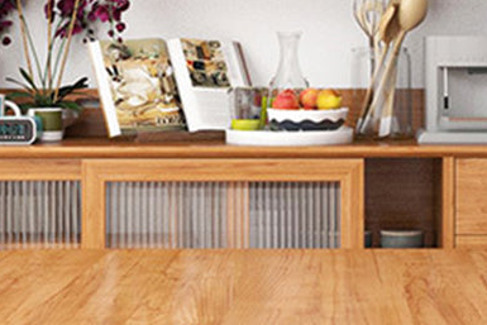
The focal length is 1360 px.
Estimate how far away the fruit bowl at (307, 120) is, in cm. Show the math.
Endpoints: (267, 121), (347, 118)
Real span ≈ 20.1 cm
Apparent span = √((347 - 267)² + (121 - 118)²) = 80 px
Depth = focal length × real span / apparent span = 1360 × 20.1 / 80 = 341.7 cm
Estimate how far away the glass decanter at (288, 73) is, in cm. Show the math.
Endpoints: (294, 31), (294, 103)
Real span ≈ 19.0 cm
Apparent span = 103 - 31 = 72 px
Depth = focal length × real span / apparent span = 1360 × 19.0 / 72 = 358.9 cm
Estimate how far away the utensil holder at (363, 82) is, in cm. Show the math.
Endpoints: (404, 46), (404, 137)
Real span ≈ 25.1 cm
Apparent span = 137 - 46 = 91 px
Depth = focal length × real span / apparent span = 1360 × 25.1 / 91 = 375.1 cm
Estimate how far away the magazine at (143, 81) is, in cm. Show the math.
Endpoints: (128, 38), (147, 134)
Real span ≈ 25.9 cm
Apparent span = √((147 - 128)² + (134 - 38)²) = 98 px
Depth = focal length × real span / apparent span = 1360 × 25.9 / 98 = 359.4 cm
